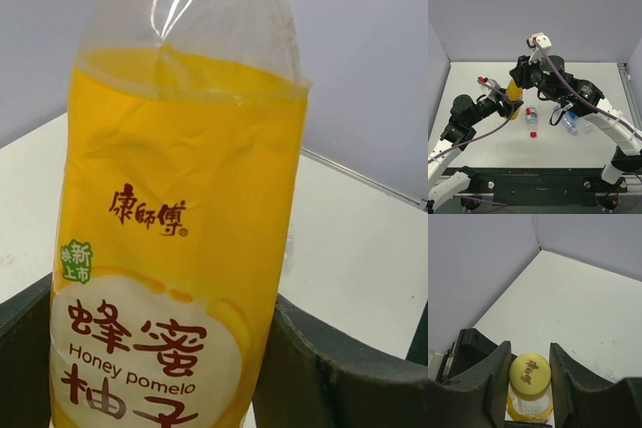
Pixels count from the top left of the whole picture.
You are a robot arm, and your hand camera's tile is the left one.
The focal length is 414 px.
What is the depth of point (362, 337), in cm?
52.8
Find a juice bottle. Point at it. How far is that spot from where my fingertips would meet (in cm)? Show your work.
Where the fingertips would meet: at (155, 280), depth: about 14.9 cm
Juice bottle: at (177, 248), depth: about 8.0 cm
Forward = object depth - fingertip depth = 8.0 - 14.9 = -6.9 cm
Right of the fingertips: about 0.7 cm
Down from the fingertips: about -1.4 cm
Straight-line distance = sqrt(forward^2 + right^2 + down^2) = sqrt((-6.9)^2 + 0.7^2 + (-1.4)^2) = 7.1 cm
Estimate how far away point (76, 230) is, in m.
0.08
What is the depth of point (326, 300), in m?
0.56
